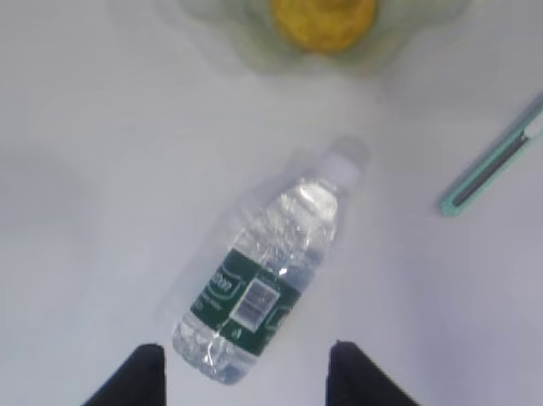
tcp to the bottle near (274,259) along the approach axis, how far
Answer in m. ~0.221 meters
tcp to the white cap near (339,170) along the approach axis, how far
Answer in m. ~0.256 meters
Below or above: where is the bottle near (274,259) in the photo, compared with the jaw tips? above
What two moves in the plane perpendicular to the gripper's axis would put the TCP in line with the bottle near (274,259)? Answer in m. right 0.022 meters, then down 0.064 meters
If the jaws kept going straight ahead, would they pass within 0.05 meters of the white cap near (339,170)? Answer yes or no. no
